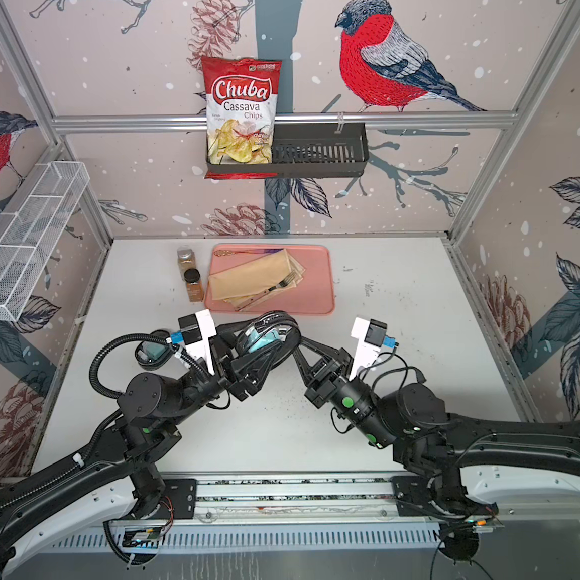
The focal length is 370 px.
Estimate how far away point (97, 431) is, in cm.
52.8
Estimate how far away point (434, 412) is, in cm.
47.0
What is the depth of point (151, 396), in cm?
48.1
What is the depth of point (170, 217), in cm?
122.0
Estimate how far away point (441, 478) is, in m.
0.667
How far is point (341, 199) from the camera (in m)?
1.173
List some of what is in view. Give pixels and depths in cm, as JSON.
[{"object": "brown spice bottle black cap", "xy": [194, 285], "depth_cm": 101.0}, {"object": "black fork on tray", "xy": [287, 279], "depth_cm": 109.6}, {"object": "white wire mesh basket", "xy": [31, 233], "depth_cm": 81.4}, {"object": "tan spice jar", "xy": [187, 260], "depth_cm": 105.6}]
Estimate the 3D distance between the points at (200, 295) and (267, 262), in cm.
23.4
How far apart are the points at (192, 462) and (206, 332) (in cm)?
46.5
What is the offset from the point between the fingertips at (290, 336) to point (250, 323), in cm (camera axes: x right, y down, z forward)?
-6.3, -2.0, 0.8
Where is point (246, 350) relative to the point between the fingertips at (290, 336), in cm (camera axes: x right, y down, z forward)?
-6.8, 1.2, -4.3
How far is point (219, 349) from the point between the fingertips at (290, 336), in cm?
11.3
